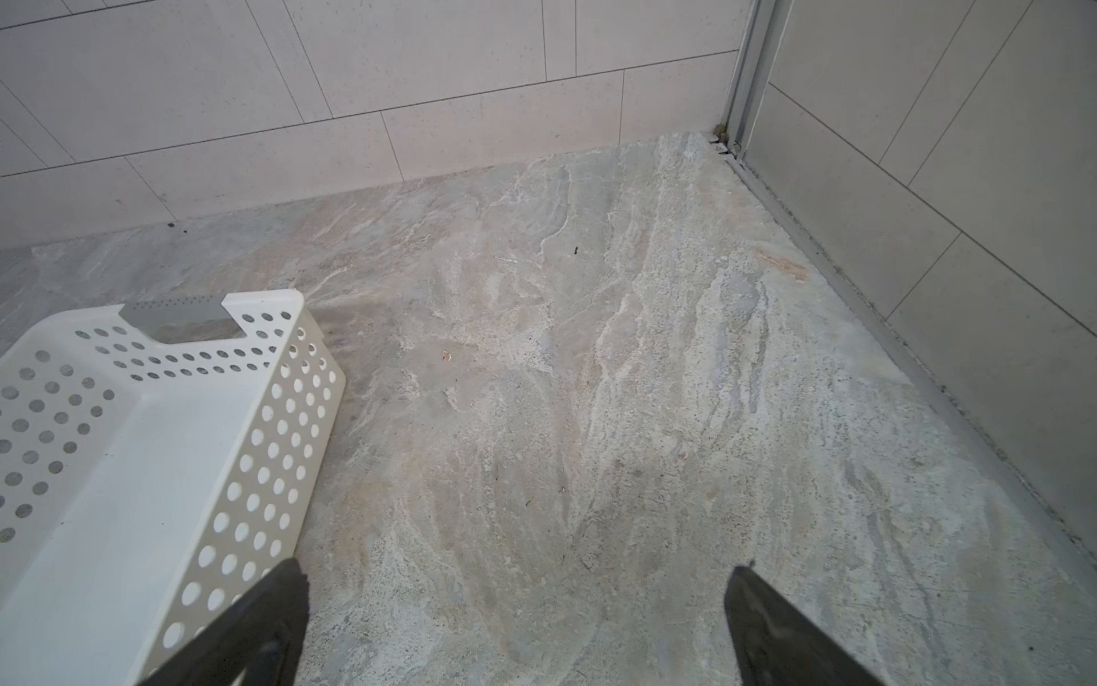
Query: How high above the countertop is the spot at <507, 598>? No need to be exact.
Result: Its height is 0cm.
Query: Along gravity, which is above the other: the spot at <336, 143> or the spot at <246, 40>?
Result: It's the spot at <246, 40>.
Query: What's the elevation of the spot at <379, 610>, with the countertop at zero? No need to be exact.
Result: It's 0cm up.
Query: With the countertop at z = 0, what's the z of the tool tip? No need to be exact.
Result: I'd estimate 15cm.
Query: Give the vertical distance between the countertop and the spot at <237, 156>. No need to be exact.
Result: Its height is 5cm.
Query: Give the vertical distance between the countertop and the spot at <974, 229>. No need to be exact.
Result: It's 5cm up.
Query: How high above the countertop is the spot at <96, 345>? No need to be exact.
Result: It's 6cm up.
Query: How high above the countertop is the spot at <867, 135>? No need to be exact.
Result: It's 6cm up.
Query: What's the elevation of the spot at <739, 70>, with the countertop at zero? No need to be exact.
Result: Its height is 5cm.
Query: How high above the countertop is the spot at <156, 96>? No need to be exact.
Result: It's 12cm up.
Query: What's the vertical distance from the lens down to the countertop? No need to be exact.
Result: The camera is at 25cm.
